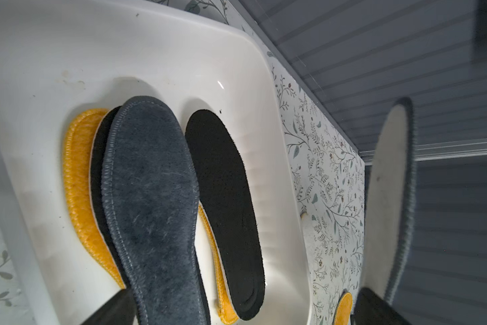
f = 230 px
How far forward until the jaws are level with the orange-yellow insole at (82, 130)?
Answer: 10.8 cm
How far forward until the jaws are level with the black insole at (224, 191)?
Answer: 16.1 cm
Is the orange-yellow insole at (82, 130) leftward or rightward of the gripper?
Answer: left
Is the black insole at (224, 191) within 3 cm of the gripper's line of approach? Reply YES or NO.
Answer: NO
What's the vertical misalignment between the gripper heading and the orange-yellow insole at (82, 130), seen in the wrist cam?
Answer: up: 3.7 cm
